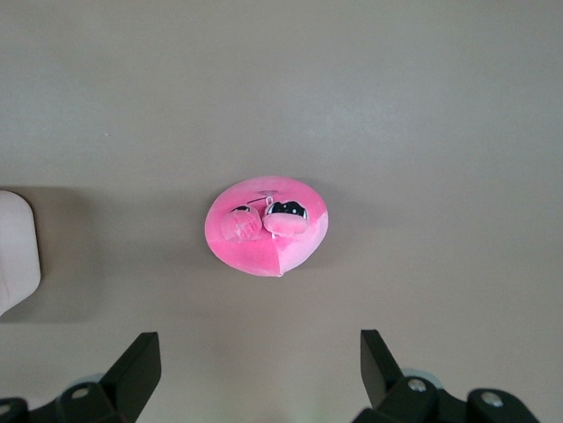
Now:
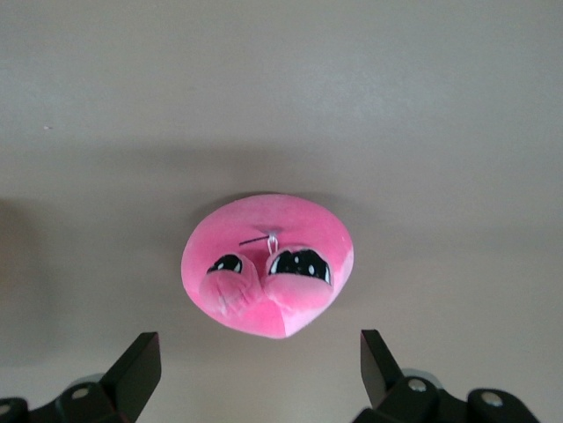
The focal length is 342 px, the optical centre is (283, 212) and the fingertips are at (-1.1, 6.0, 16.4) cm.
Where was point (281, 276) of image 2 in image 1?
[275, 214]
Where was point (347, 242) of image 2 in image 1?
[322, 206]
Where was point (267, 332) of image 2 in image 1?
[266, 267]
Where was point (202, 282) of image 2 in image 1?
[223, 222]
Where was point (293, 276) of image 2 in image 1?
[282, 214]
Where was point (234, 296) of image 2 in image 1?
[245, 223]
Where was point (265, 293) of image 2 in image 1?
[264, 227]
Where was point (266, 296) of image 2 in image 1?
[265, 229]
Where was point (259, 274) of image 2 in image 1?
[260, 216]
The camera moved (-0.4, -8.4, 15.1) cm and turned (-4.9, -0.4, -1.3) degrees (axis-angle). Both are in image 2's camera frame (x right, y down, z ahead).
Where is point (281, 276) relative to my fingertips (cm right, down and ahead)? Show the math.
In image 1: (275, 214)
Lens distortion: small
Corrected for the turn = (275, 214) rotated by (4.9, 0.4, 1.3) degrees = (278, 185)
Parallax in y = 185 - 276 = -91 px
Pixels from centre = 185 - 212 = -27 px
Depth = (focal length * move down - pixels from centre * move ahead) / parallax = (342 * (-8.4) - (-27) * 15.1) / (-91) = (-2872.8 - (-407.7)) / (-91) = -2465.1 / (-91) = 27.1 cm
Right of the camera = (x - centre x) * depth / focal length = (281 - 283) * 27.1 / 342 = -0.2 cm
Down from the camera = (y - centre y) * depth / focal length = (276 - 212) * 27.1 / 342 = 5.1 cm
From the fingertips = (right, down, depth) - fingertips = (-0.2, 5.1, 27.1) - (-1.1, 6.0, 16.4) = (0.9, -0.9, 10.7) cm
Between the fingers? no
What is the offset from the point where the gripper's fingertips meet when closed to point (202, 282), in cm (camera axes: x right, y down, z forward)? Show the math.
In image 1: (223, 222)
Lens distortion: small
Corrected for the turn = (223, 222) rotated by (4.9, 0.4, 1.3) degrees = (226, 191)
Parallax in y = 191 - 282 = -91 px
Pixels from centre = 191 - 212 = -21 px
Depth = (focal length * move down - pixels from centre * move ahead) / parallax = (342 * (-8.4) - (-21) * 15.1) / (-91) = (-2872.8 - (-317.1)) / (-91) = -2555.7 / (-91) = 28.1 cm
Right of the camera = (x - centre x) * depth / focal length = (202 - 283) * 28.1 / 342 = -6.7 cm
Down from the camera = (y - centre y) * depth / focal length = (282 - 212) * 28.1 / 342 = 5.8 cm
From the fingertips = (right, down, depth) - fingertips = (-6.7, 5.8, 28.1) - (-1.1, 6.0, 16.4) = (-5.6, -0.2, 11.7) cm
Between the fingers? no
